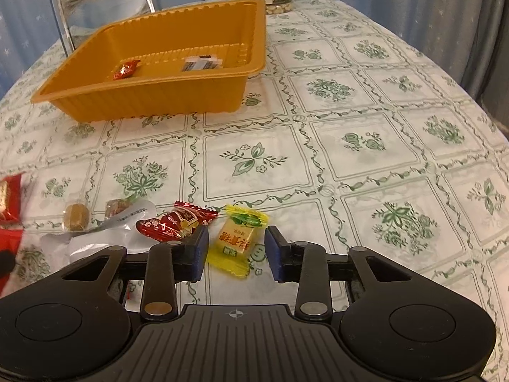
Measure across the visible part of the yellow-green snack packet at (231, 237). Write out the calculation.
Physical size ≈ 2.4 cm
Edges: (219, 233), (253, 246)
Size in pixels = √((253 - 219)² + (246 - 233)²) = 36 px
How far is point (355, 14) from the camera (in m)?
0.43
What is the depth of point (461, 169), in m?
0.18
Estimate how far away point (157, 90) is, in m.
0.23
